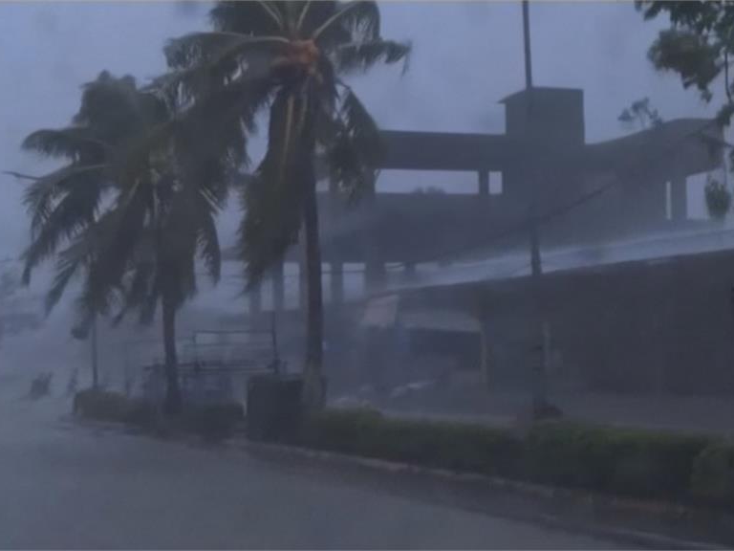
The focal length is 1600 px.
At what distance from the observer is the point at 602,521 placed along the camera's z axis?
1714 centimetres

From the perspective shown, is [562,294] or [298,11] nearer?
[298,11]

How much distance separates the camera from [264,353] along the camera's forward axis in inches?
1745

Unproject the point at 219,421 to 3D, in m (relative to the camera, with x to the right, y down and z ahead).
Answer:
(-3.21, 3.17, 34.79)

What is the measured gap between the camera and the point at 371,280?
50.5 metres

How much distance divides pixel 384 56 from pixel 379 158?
1845 mm

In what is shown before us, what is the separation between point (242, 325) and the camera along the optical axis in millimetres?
52287

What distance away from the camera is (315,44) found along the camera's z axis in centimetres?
2918

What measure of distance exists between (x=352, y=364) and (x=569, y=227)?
8269 millimetres

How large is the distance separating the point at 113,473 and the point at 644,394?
16.6 metres

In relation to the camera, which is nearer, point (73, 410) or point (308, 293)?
point (308, 293)

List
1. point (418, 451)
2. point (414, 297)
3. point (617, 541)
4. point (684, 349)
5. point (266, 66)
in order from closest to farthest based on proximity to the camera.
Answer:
1. point (617, 541)
2. point (418, 451)
3. point (266, 66)
4. point (684, 349)
5. point (414, 297)

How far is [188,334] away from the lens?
47.3 metres

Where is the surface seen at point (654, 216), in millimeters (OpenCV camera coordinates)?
(8488, -1737, 47432)

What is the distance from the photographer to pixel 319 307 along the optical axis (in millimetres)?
29636

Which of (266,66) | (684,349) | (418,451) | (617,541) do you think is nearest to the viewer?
(617,541)

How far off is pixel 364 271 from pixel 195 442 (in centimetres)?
1739

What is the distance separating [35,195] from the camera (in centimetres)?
3811

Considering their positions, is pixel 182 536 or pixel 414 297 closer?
pixel 182 536

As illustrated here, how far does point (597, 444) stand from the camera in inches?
724

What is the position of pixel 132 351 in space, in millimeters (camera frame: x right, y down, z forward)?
(-8825, 2858, 60225)

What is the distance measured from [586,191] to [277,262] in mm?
20280

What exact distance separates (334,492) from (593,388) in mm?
19057
